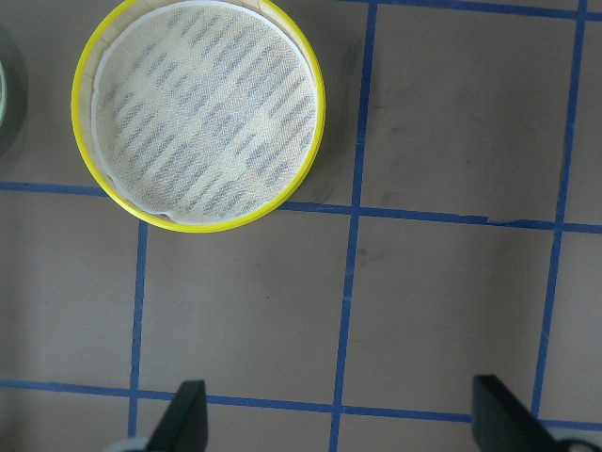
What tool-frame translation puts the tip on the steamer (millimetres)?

Left by 111 mm; up by 138 mm; forward by 262 mm.

